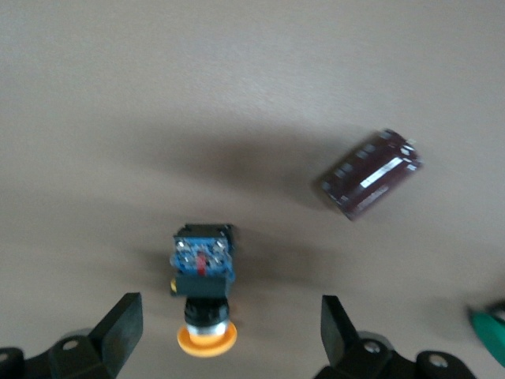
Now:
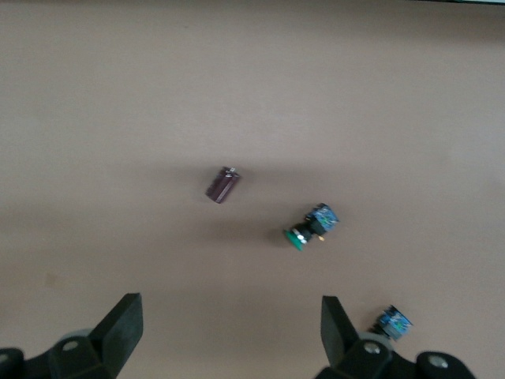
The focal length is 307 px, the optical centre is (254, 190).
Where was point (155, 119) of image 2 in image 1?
out of view
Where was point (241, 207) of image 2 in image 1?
[390, 235]
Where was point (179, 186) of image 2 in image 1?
[257, 156]
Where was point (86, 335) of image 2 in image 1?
on the gripper
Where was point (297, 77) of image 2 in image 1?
out of view
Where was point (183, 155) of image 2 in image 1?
[286, 80]
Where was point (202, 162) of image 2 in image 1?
[328, 108]
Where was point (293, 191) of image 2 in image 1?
out of view
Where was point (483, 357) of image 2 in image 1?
out of view
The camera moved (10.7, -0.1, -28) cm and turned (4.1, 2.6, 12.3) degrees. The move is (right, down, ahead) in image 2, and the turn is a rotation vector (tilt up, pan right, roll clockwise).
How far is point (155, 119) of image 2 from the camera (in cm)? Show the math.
Match in image 1: out of view, so can't triangulate
Depth by eye ≈ 46.0 cm
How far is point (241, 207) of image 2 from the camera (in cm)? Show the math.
Match in image 1: (390, 235)
Lens distortion: small
With the camera's turn undone = (390, 235) rotated by (-4.1, -2.6, -12.3) degrees = (384, 228)
Shift in x = 384 - 241 = 143 px
Pixels from centre = 384 - 254 = 130 px
Depth = (focal length × move right - pixels from centre × move ahead) / shift = (307 × 10.7 - 130 × (-28)) / 143 = (3284.9 - (-3640)) / 143 = 6924.9 / 143 = 48.4 cm
